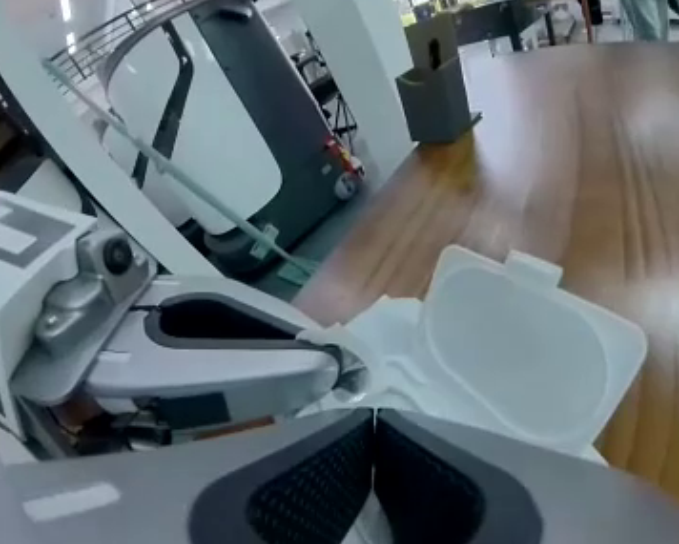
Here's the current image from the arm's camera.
- depth of point (166, 128): 87.3 centimetres
- depth reading for point (336, 153): 121.1 centimetres
- closer: point (636, 188) or point (294, 105): Point (636, 188)
- real distance point (433, 294) to point (294, 105): 112.9 centimetres
- point (433, 294) depth (from camera): 20.8 centimetres
